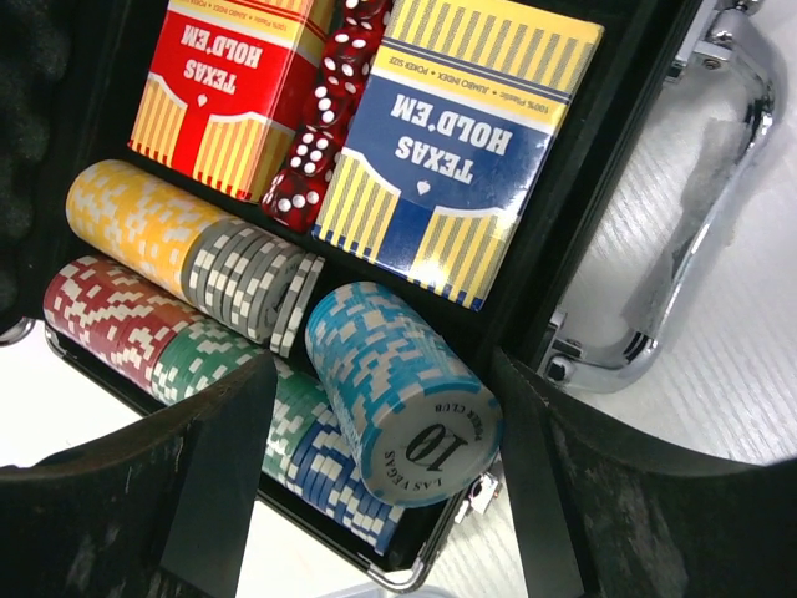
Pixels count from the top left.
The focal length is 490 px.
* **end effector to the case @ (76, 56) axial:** 123 mm.
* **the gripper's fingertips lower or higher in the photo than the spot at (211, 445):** Higher.
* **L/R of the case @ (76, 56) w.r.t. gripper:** Left.
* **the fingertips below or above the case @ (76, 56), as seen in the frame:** Below.
